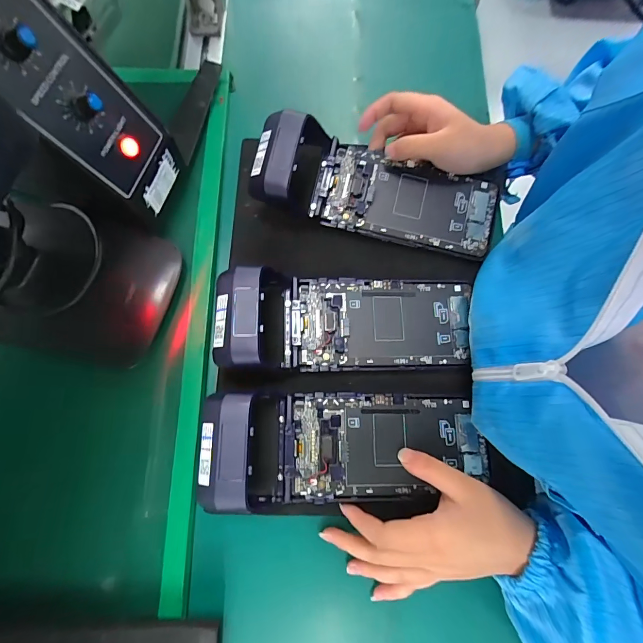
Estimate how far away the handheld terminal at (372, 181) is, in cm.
32.8
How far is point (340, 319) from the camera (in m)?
0.263
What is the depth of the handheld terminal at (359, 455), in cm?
27.9
